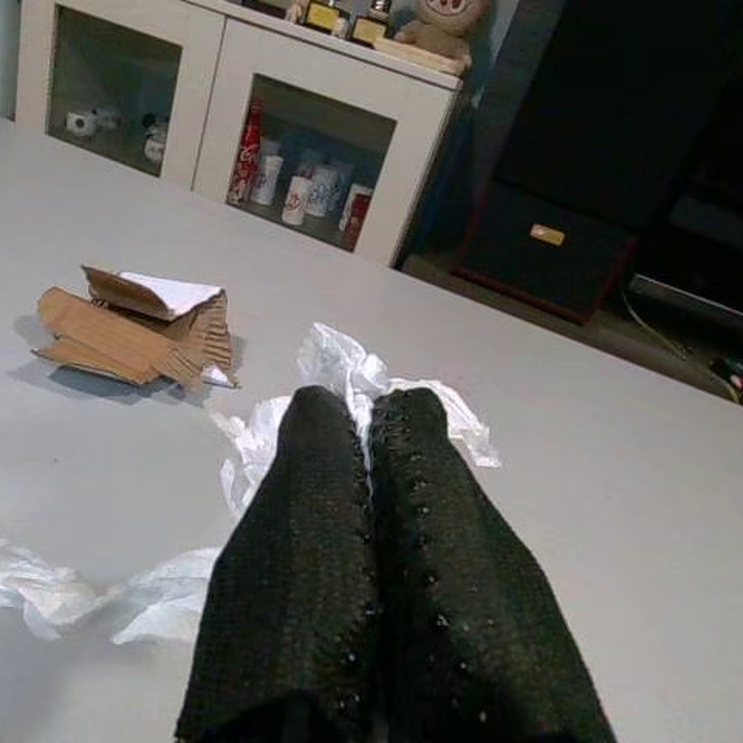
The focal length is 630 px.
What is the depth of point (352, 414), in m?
0.10
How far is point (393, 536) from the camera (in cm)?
6.8
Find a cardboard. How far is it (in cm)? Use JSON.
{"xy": [123, 333], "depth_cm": 32.0}
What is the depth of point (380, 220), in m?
0.98
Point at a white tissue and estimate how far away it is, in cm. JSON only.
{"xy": [333, 359], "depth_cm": 11.2}
